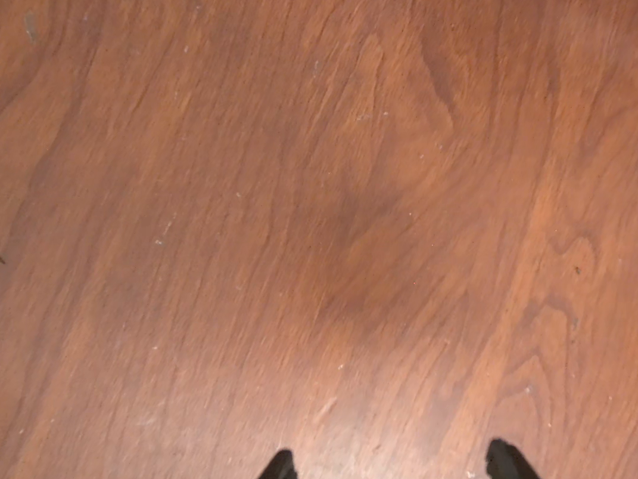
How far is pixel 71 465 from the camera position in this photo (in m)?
0.169

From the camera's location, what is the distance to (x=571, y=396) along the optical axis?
0.536ft

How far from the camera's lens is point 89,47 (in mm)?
167

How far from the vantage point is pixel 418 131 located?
0.536ft

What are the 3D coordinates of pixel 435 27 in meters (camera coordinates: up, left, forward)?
(0.085, -0.050, 0.162)

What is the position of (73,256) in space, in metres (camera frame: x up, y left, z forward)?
(-0.005, 0.086, 0.168)

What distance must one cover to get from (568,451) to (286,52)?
20.2 centimetres

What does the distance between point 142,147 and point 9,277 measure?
62 millimetres

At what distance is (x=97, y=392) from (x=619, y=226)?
225 mm

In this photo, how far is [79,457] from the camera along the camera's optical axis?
0.169 meters

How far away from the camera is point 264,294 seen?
16.6cm

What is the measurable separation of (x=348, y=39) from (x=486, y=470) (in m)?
0.181

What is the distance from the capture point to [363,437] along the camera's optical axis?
16.5 centimetres

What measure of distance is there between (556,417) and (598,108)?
134mm

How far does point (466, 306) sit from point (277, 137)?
0.102 metres

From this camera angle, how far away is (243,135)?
16.6cm

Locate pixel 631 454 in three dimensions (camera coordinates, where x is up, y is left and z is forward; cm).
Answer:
(-9.4, -14.5, 16.3)

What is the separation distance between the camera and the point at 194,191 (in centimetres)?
16.6
